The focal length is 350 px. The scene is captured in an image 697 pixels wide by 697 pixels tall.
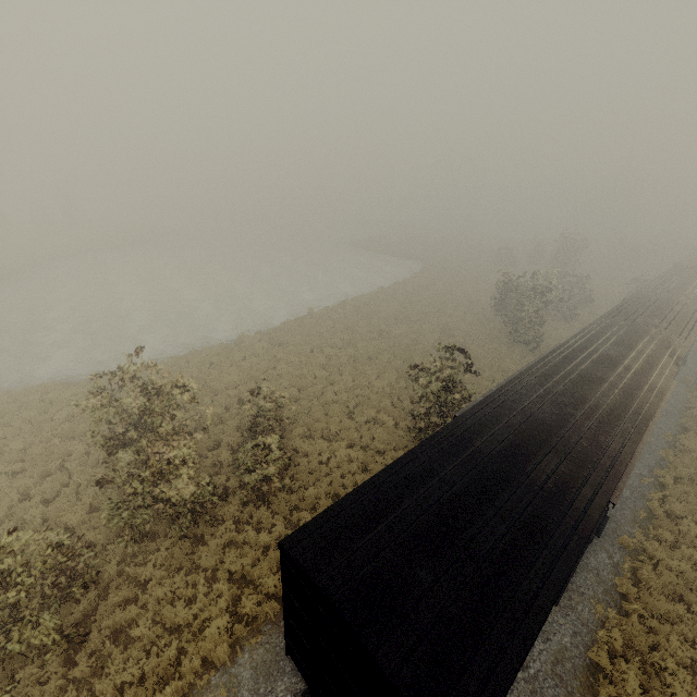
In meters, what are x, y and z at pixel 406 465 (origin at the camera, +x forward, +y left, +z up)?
(7.46, -1.25, -2.51)

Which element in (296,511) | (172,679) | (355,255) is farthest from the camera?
(355,255)

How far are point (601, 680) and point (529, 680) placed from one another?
2.02 m

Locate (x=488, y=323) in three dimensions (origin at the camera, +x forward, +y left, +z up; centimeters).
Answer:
(2967, -1192, 209)

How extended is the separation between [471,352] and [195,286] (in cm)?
2867

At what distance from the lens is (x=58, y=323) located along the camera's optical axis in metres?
26.5

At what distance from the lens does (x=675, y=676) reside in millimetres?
8578

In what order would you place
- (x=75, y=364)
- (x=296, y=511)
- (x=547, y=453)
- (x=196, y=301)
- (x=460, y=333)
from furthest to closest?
(x=196, y=301), (x=460, y=333), (x=75, y=364), (x=296, y=511), (x=547, y=453)

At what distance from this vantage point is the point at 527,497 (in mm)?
6703

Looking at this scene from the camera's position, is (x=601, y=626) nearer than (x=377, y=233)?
Yes

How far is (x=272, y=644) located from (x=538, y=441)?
820 cm

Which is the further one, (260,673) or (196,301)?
(196,301)

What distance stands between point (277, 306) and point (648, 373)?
89.4ft

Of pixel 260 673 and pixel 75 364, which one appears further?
pixel 75 364

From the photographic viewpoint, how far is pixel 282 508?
12.3 metres

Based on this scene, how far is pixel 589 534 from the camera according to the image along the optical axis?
626 centimetres

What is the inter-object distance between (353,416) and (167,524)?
29.9 ft

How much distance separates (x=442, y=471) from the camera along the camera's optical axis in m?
7.22

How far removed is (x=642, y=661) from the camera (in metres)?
9.16
